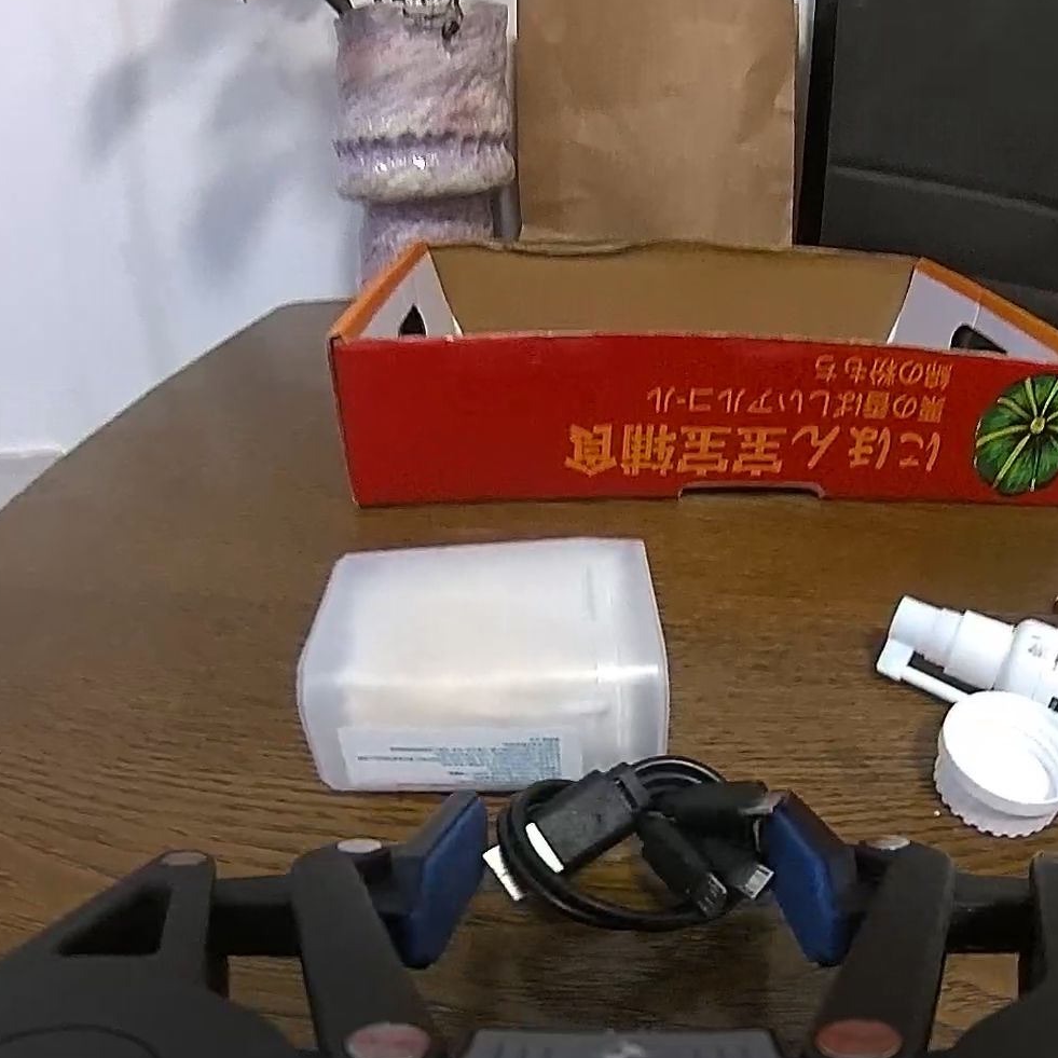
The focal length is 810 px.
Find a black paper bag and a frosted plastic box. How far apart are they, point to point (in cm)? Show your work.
Black paper bag: pixel (987, 83), depth ≈ 42.1 cm
Frosted plastic box: pixel (490, 667), depth ≈ 16.9 cm
Offset across the image ≈ 46.2 cm
Depth offset = 42.1 - 16.9 = 25.2 cm
Distance = √(offset across the image² + depth offset²) = √(46.2² + 25.2²) = 52.6 cm
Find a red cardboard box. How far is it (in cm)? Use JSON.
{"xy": [658, 366], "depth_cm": 28.5}
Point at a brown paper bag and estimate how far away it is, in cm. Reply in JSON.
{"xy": [651, 87], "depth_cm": 48.9}
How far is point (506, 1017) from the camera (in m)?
0.146
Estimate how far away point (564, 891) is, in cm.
15.6
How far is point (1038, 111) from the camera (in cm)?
42.5
